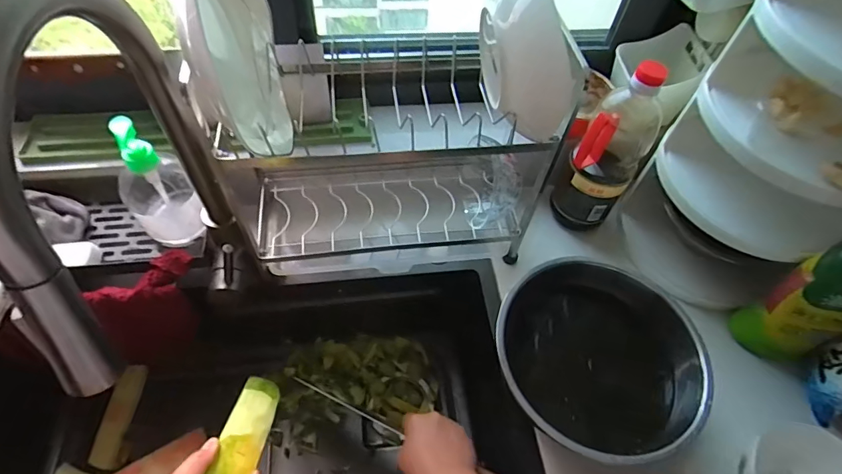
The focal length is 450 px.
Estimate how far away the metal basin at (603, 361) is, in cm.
50.9
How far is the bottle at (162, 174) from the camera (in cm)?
51.6
